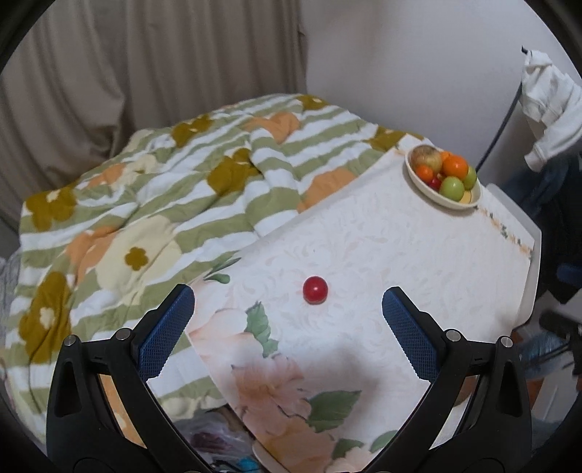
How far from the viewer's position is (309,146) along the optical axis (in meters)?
0.82

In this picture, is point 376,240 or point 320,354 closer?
point 320,354

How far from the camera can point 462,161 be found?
337 millimetres

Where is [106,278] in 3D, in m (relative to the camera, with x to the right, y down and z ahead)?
(-0.483, 0.149, 0.429)

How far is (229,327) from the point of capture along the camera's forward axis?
0.809 ft

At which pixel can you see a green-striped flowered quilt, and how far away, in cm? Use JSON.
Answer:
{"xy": [146, 203], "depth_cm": 64.4}

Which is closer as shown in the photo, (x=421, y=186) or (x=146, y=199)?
(x=421, y=186)

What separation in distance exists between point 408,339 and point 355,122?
1004 millimetres

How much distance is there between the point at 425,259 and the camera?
0.30m

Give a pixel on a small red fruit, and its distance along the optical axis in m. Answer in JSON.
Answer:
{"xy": [315, 289], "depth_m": 0.256}

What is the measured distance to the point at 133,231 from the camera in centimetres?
51.2

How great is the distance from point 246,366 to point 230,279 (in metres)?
0.12

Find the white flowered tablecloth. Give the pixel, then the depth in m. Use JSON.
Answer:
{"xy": [382, 262], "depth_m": 0.300}

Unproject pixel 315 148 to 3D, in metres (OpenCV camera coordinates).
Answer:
(0.096, -0.278, 0.813)

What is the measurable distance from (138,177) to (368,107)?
1.14 m

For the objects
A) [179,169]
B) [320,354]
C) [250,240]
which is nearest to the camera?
[320,354]

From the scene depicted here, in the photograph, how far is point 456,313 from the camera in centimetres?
23.8

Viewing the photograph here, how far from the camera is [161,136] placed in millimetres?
860

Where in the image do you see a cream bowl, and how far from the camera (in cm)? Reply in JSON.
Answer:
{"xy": [414, 177], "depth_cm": 37.9}

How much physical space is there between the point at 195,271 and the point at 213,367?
305 mm

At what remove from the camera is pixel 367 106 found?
104.1cm
